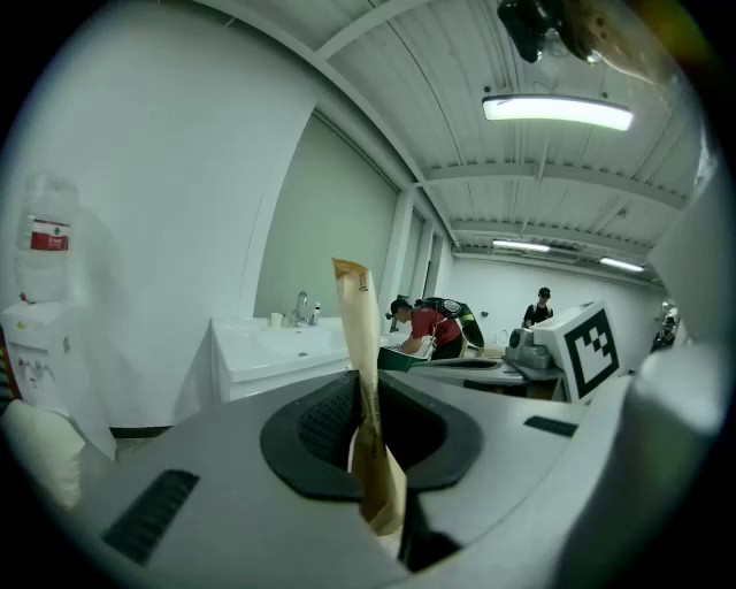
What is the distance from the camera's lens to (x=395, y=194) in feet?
7.056

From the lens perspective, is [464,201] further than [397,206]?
Yes

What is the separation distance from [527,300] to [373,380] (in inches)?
193.24

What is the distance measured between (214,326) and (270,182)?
849 mm

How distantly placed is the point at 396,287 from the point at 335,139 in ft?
5.734

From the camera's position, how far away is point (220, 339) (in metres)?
0.622

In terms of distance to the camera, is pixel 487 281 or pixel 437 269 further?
pixel 487 281

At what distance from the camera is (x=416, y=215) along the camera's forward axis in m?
2.700

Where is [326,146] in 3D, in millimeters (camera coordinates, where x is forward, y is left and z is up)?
(1217, 348, 1252)

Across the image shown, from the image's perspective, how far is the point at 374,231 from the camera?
1.899m

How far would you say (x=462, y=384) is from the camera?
12.9 centimetres

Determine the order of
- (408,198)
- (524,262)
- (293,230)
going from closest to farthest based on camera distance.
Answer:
(293,230) < (408,198) < (524,262)

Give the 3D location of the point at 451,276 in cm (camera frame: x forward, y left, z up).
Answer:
(419.8, -218.5, 39.2)

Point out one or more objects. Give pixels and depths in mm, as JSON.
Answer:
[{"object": "packet", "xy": [366, 380], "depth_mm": 99}]

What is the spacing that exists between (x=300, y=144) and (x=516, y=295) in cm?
482.2

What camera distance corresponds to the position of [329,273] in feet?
4.864

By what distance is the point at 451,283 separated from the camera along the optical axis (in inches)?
164.62

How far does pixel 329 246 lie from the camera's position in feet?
4.739
